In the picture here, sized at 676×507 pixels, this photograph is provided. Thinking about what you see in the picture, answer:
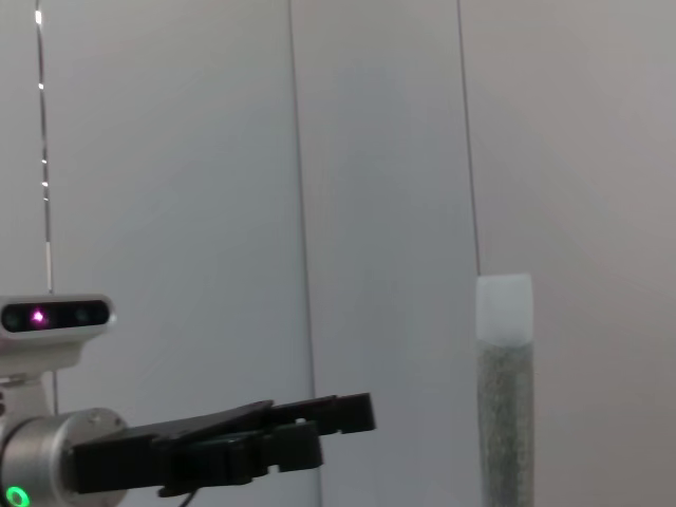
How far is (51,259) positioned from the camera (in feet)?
2.60

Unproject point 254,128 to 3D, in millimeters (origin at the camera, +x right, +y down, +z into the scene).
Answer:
(-132, -183, 926)

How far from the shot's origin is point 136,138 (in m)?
0.85

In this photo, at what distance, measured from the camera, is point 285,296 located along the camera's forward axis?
938 millimetres

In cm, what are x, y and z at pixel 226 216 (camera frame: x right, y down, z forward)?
(-16.7, -5.5, 90.0)

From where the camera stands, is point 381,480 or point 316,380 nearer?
point 381,480

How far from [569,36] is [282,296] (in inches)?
22.19

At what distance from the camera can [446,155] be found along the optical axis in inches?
25.05

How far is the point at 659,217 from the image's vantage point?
431mm

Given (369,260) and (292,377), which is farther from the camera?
(292,377)

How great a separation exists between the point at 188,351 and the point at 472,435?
0.42m

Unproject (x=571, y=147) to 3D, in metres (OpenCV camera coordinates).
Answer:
(0.174, -0.083, 0.493)

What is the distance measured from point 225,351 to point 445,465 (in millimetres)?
364

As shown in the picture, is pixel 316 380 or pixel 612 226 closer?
pixel 612 226

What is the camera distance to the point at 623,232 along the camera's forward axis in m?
0.46

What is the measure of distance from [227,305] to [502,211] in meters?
0.46

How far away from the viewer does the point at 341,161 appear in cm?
83.3

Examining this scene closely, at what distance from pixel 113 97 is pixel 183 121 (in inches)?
3.62

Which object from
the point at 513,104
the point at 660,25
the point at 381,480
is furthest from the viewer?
the point at 381,480

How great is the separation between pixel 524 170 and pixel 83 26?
23.71 inches

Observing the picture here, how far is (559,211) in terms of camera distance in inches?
19.98

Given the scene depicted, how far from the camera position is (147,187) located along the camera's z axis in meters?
0.85

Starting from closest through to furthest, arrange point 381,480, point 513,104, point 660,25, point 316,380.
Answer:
point 660,25, point 513,104, point 381,480, point 316,380
